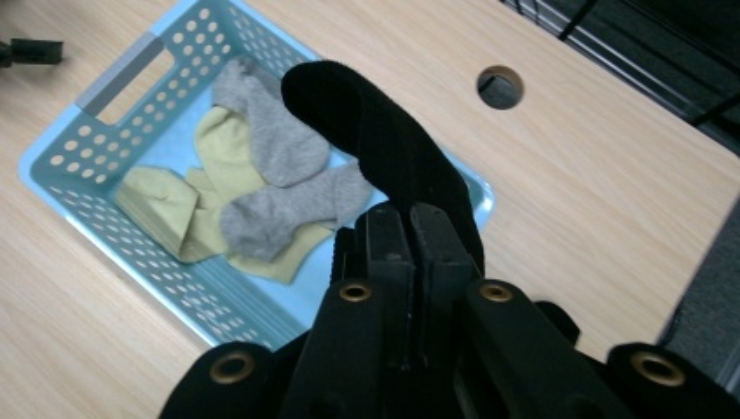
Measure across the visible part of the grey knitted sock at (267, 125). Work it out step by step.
Actual span ~ 13.1 cm
Opposite edges: (223, 70), (309, 176)
Apparent span = sqrt((309 - 223)**2 + (176 - 70)**2) = 136 px
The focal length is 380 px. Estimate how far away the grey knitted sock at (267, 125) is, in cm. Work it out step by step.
Depth = focal length * actual span / apparent span = 380 * 13.1 / 136 = 36.6 cm
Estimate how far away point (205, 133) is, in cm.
35.8
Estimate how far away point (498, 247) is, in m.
0.352
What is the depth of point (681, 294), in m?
0.348
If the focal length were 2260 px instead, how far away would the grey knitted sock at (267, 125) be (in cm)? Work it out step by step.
Depth = focal length * actual span / apparent span = 2260 * 13.1 / 136 = 217.7 cm
